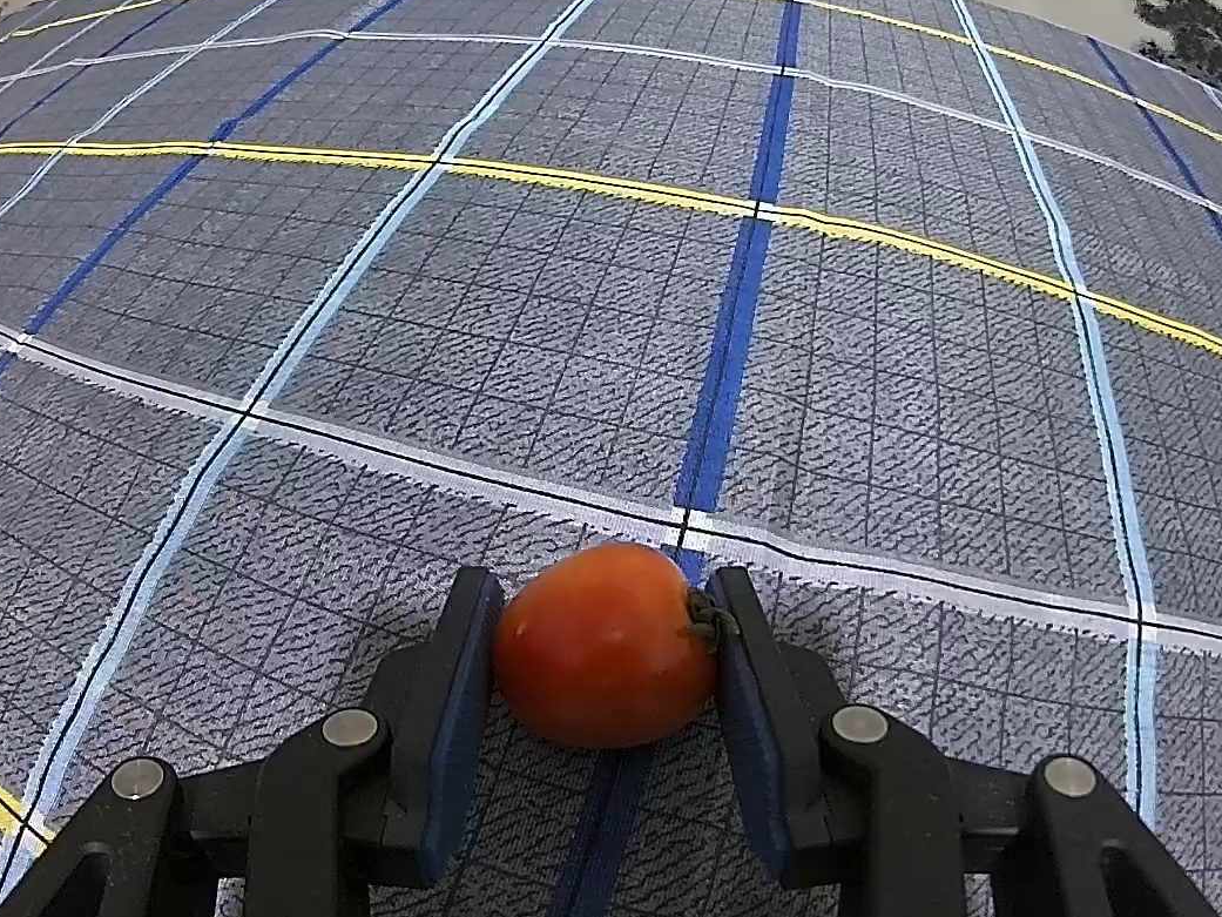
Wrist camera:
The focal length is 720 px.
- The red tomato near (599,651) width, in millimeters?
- Roughly 32 mm
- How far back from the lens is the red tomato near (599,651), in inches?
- Roughly 3.7 in
